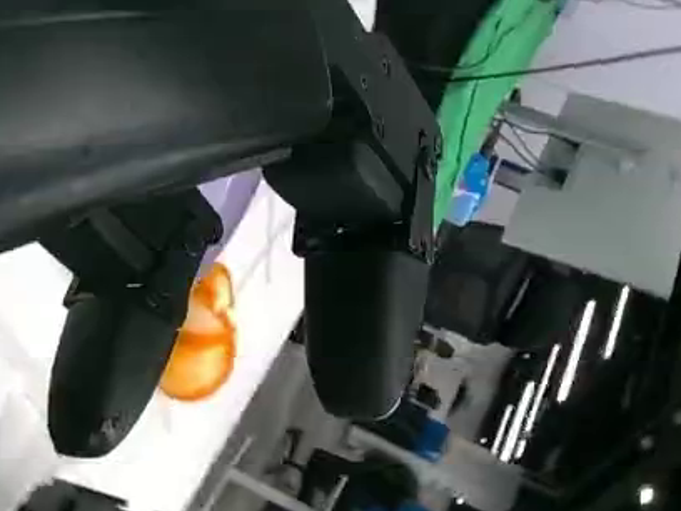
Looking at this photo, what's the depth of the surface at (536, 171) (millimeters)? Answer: approximately 1536 millimeters
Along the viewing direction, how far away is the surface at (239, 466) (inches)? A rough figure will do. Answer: approximately 173 inches
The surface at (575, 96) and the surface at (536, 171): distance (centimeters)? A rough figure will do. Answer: approximately 31 centimeters
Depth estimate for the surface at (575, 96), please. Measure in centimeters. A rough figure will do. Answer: approximately 171 centimeters
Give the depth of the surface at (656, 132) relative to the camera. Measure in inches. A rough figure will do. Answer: approximately 62 inches
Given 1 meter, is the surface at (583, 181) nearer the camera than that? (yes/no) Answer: no
